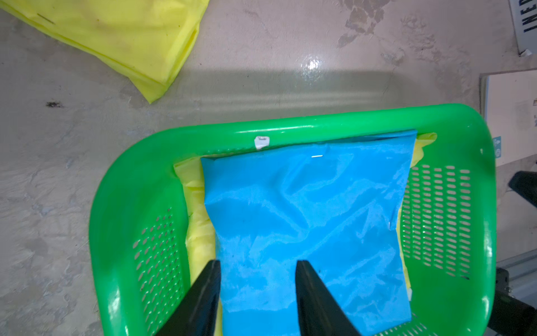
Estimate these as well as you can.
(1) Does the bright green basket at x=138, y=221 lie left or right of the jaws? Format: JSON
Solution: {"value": "left"}
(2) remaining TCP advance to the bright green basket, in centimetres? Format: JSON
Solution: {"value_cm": 4.0}
